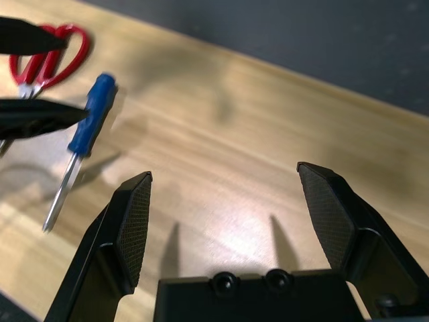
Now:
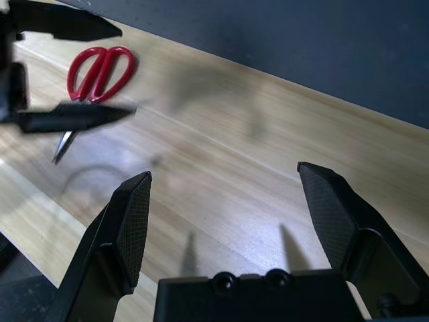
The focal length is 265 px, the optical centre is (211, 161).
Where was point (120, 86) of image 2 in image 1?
[75, 67]
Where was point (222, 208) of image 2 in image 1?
[196, 194]
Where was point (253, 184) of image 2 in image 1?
[227, 168]
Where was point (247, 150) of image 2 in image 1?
[218, 132]
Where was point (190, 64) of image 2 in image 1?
[152, 43]
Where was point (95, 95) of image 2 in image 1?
[45, 78]
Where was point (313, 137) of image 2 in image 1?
[284, 117]
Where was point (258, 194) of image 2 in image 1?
[232, 178]
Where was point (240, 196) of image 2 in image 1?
[214, 181]
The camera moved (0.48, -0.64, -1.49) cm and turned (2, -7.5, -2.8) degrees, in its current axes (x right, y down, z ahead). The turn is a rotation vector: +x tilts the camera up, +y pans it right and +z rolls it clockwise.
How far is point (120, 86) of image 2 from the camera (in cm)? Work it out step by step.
Match in image 1: (75, 67)
Lens distortion: small
Without the rotation = (75, 67) rotated by (-2, 7.5, 2.8) degrees = (122, 77)
Disparity in y = 77 - 86 = -9 px, too small to triangulate
Depth by eye: about 31.3 cm
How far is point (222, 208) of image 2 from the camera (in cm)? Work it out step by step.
Match in image 1: (196, 194)
Lens distortion: small
Without the rotation = (196, 194) rotated by (-2, 7.5, 2.8) degrees = (229, 204)
Disparity in x = 229 - 222 = 7 px, too small to triangulate
Depth by eye: about 24.2 cm
